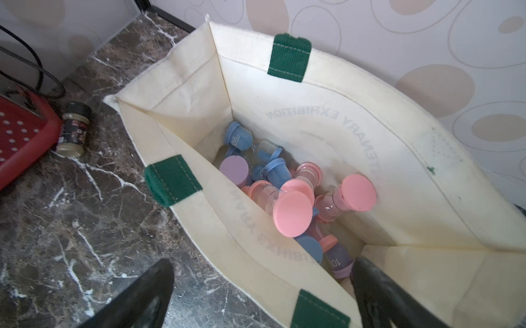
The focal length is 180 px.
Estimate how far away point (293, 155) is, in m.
0.31
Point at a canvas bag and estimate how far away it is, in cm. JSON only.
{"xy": [442, 233], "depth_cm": 17.0}
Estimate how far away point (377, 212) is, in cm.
24.4
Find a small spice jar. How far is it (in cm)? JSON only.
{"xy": [77, 115], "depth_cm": 38.3}
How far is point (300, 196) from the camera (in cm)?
19.4
